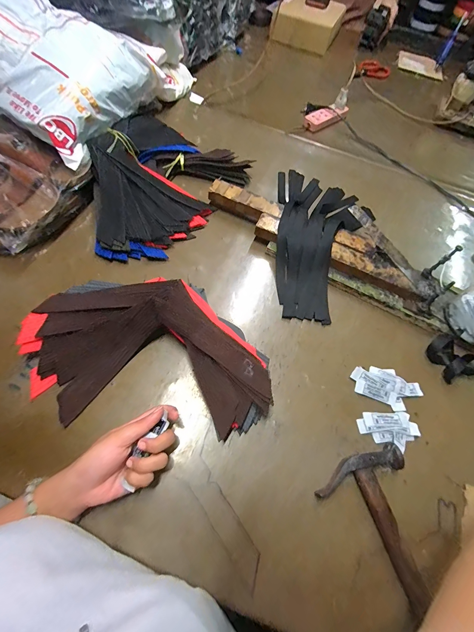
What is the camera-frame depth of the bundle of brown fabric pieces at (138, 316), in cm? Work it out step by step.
Edge pixels: (15, 343), (268, 366)
True size across the view ~ 35.2 cm
Size in pixels = sqrt((268 - 15)**2 + (366 - 343)**2) = 254 px
Focal length ~ 280 px
Distance = focal length * true size / size in pixels = 280 * 35.2 / 254 = 38.8 cm
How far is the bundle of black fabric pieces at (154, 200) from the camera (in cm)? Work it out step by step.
Edge pixels: (116, 131), (116, 261)
True size across the view ~ 22.8 cm
Size in pixels = 261 - 131 = 130 px
Distance = focal length * true size / size in pixels = 280 * 22.8 / 130 = 49.1 cm
